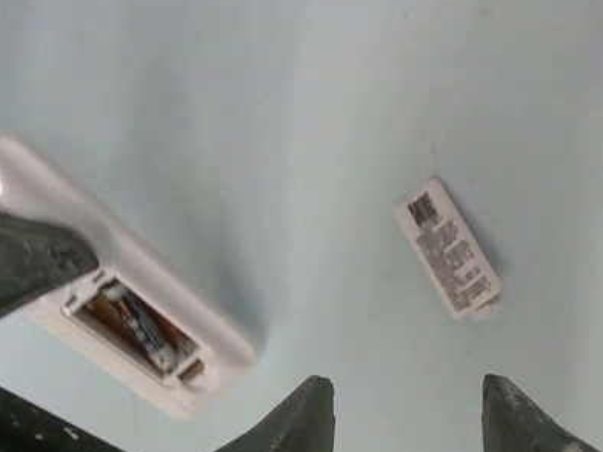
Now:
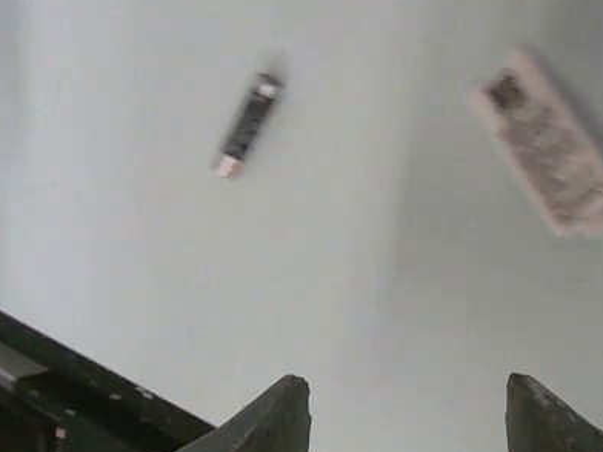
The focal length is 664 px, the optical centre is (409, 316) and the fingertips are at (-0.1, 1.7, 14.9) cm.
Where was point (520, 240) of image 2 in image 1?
[426, 318]
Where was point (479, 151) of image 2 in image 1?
[401, 251]
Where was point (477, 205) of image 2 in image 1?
[395, 289]
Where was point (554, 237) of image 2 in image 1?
[453, 319]
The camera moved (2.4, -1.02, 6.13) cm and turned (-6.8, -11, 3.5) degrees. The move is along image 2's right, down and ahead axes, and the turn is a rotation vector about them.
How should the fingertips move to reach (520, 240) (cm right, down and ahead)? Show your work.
In image 1: (426, 318)
Lens distortion: small
Corrected for the turn = (426, 318) rotated by (6.8, 11, -3.5) degrees = (554, 233)
Disparity in x = 554 - 520 = 34 px
Pixels from centre = 554 - 409 = 145 px
Depth = (focal length * move right - pixels from centre * move ahead) / disparity = (664 * 2.4 - 145 * 6.13) / 34 = (1593.6 - 888.85) / 34 = 704.75 / 34 = 20.7 cm
Right of the camera = (x - centre x) * depth / focal length = (520 - 409) * 20.7 / 664 = 3.5 cm
Down from the camera = (y - centre y) * depth / focal length = (240 - 316) * 20.7 / 664 = -2.4 cm
From the fingertips = (right, down, depth) - fingertips = (3.5, -2.4, 20.7) - (-0.1, 1.7, 14.9) = (3.6, -4.1, 5.8) cm
Would the fingertips close on that exact spot? no
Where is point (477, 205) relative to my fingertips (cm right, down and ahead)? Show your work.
In image 1: (395, 289)
Lens distortion: small
Corrected for the turn = (395, 289) rotated by (6.8, 11, -3.5) degrees = (520, 205)
Disparity in x = 520 - 477 = 43 px
Pixels from centre = 520 - 409 = 111 px
Depth = (focal length * move right - pixels from centre * move ahead) / disparity = (664 * 2.4 - 111 * 6.13) / 43 = (1593.6 - 680.43) / 43 = 913.17 / 43 = 21.2 cm
Right of the camera = (x - centre x) * depth / focal length = (477 - 409) * 21.2 / 664 = 2.2 cm
Down from the camera = (y - centre y) * depth / focal length = (205 - 316) * 21.2 / 664 = -3.5 cm
From the fingertips = (right, down, depth) - fingertips = (2.2, -3.5, 21.2) - (-0.1, 1.7, 14.9) = (2.3, -5.2, 6.3) cm
Would the fingertips close on that exact spot? no
